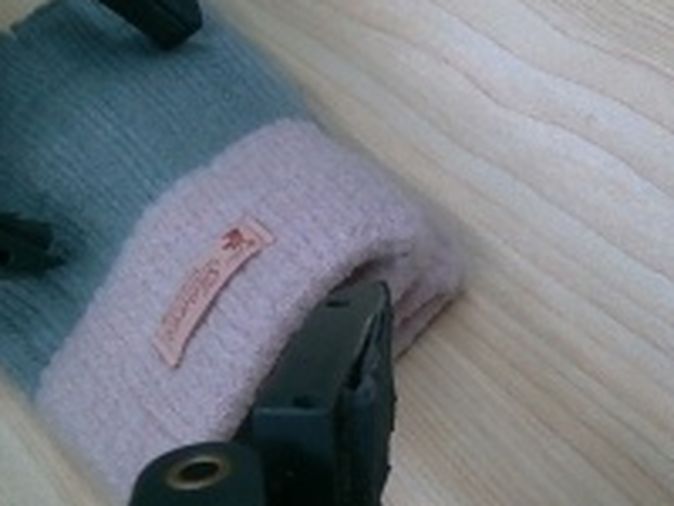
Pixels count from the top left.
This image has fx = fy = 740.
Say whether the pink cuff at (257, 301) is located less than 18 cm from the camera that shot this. yes
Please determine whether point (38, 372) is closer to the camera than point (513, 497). no
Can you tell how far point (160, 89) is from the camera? around 20.6 cm
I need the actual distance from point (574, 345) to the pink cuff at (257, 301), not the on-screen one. around 7.1 cm
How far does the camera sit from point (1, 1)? around 26.3 cm
